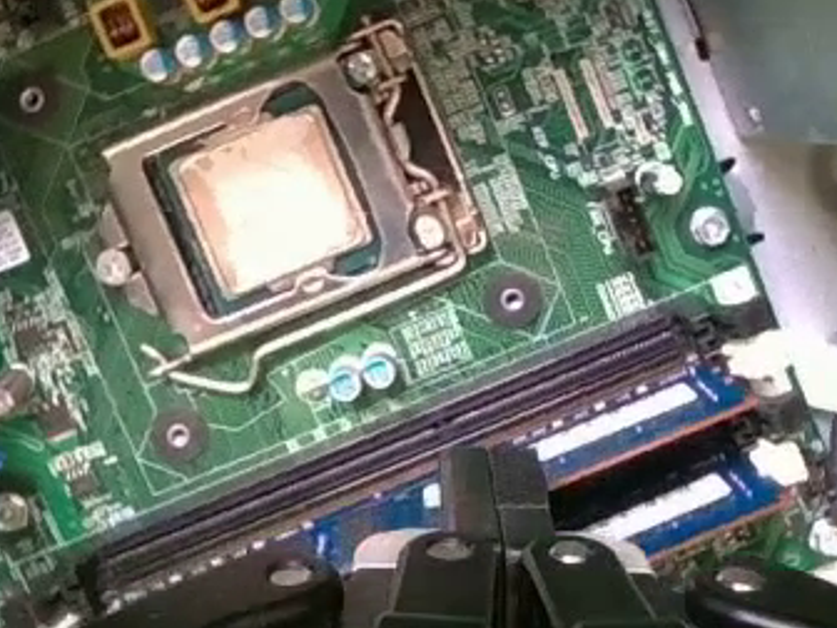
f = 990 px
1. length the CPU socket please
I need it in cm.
7.2
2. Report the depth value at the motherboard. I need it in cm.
19.7
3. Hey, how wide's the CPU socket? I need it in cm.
5.1
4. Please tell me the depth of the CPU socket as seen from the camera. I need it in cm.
19.7
